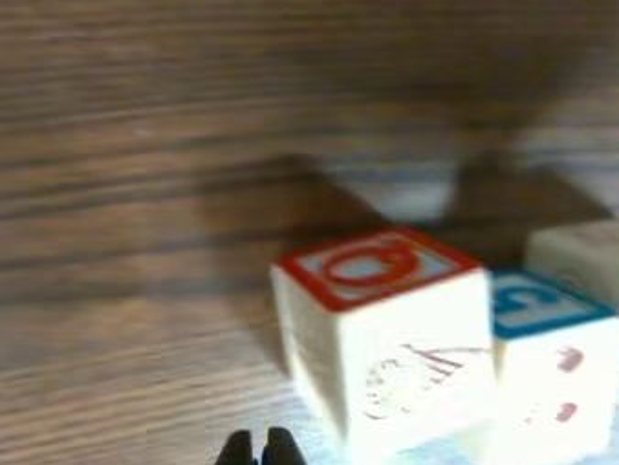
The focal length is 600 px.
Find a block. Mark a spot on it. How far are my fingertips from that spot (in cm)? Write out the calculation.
Where the fingertips would meet: pixel (259, 460), depth ≈ 9.5 cm
Block: pixel (383, 310), depth ≈ 9.7 cm
Ahead = object depth − fingertip depth = 9.7 − 9.5 = 0.2 cm
Right of the fingertips ≈ 2.0 cm
Down from the fingertips ≈ -2.4 cm
Straight-line distance = √(ahead² + right² + down²) = √(0.2² + 2.0² + (-2.4)²) = 3.1 cm
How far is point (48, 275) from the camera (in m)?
0.108
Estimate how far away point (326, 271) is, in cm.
11.1
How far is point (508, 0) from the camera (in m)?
0.123
